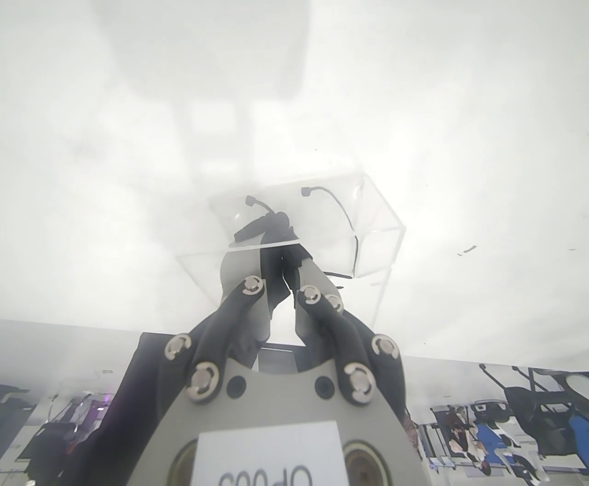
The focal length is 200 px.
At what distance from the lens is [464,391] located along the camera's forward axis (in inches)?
135.20

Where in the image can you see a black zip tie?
(261, 206)

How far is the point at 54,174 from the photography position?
105 millimetres

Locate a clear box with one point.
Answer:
[387, 239]

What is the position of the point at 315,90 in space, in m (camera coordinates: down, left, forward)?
(-0.060, -0.013, 0.082)

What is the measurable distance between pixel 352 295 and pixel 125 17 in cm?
20.9

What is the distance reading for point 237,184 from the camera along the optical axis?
0.11 meters

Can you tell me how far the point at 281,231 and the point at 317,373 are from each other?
0.262ft

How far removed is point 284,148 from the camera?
97mm

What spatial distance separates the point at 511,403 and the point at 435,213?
3.78m

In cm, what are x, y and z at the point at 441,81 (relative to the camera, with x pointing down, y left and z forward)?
(-6.3, -6.2, 8.1)

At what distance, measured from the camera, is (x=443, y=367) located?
2579mm

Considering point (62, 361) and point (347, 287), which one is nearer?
point (347, 287)

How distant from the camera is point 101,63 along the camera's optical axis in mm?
76

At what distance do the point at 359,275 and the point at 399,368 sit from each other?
0.342ft

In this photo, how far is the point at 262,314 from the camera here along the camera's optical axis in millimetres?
92

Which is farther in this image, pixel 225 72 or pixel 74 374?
pixel 74 374

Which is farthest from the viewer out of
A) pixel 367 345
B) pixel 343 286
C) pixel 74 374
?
pixel 74 374

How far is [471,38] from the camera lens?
0.237 ft
